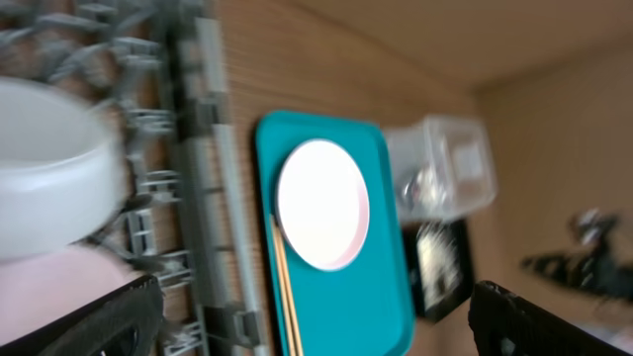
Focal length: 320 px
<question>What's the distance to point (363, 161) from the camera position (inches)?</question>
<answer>22.8 in.</answer>
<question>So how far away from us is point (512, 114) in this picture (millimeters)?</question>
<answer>1041 mm.</answer>
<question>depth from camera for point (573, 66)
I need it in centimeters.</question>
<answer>91.6 cm.</answer>
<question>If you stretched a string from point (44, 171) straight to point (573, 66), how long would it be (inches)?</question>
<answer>47.2 in.</answer>
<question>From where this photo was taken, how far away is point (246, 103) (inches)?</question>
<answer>16.6 in.</answer>
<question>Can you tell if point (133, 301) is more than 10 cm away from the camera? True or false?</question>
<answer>False.</answer>
